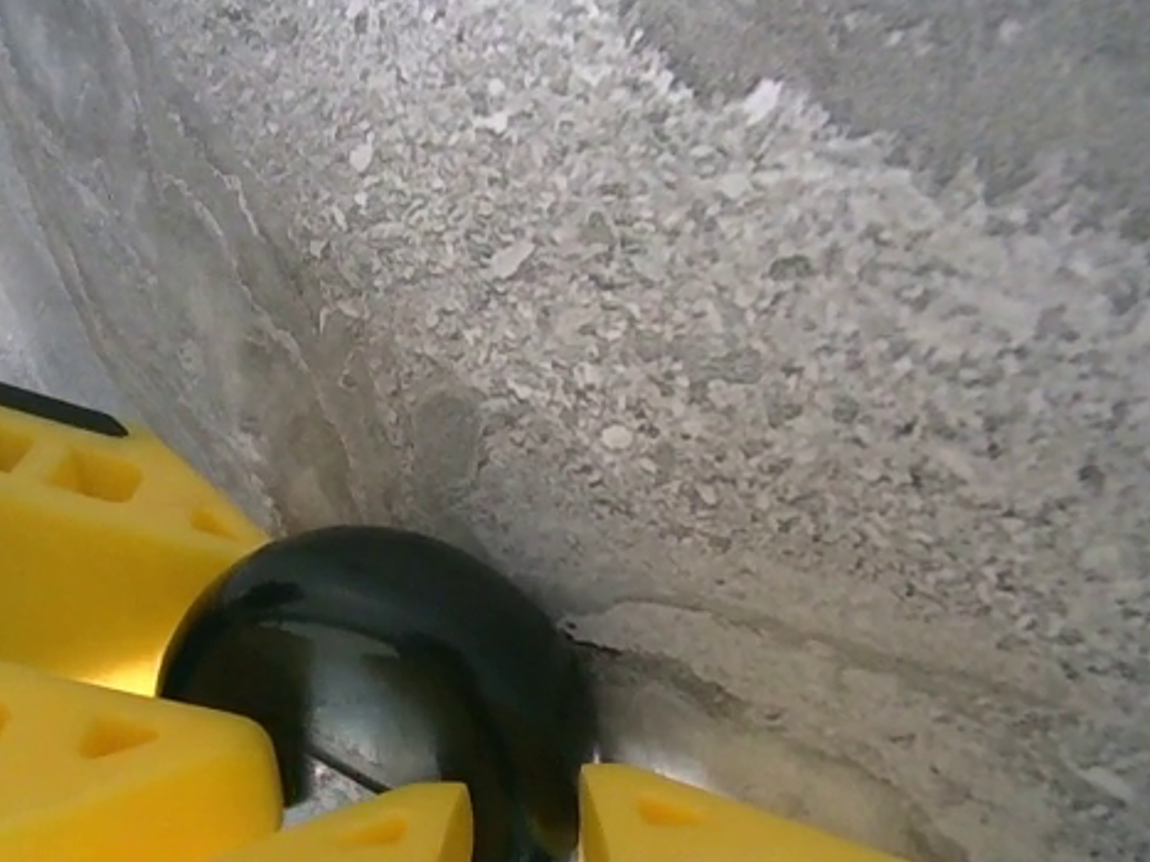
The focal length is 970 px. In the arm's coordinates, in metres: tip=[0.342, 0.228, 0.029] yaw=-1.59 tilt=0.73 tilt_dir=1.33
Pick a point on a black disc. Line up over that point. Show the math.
Black disc: at (385, 656)
Going straight down, the gripper lands at: (521, 813)
Offset right in the picture ~ -0.011 m
Offset up in the picture ~ 0.016 m
Picture right, in the arm's axes = (cos(yaw), sin(yaw)) = (cos(-1.59), sin(-1.59)) = (-0.019, -1.000)
Picture up, in the arm's axes = (-sin(yaw), cos(yaw)) = (1.000, -0.019)
Move = offset right * picture right + offset up * picture up = -0.011 * (-0.019, -1.000) + 0.016 * (1.000, -0.019) = (0.016, 0.011) m
Goal = tip + move = (0.342, 0.228) + (0.016, 0.011) = (0.358, 0.239) m
Length of the move = sqrt(0.016**2 + 0.011**2) = 0.019 m
Lined up to begin with (within 0.02 m)? 0.019 < 0.02, so yes
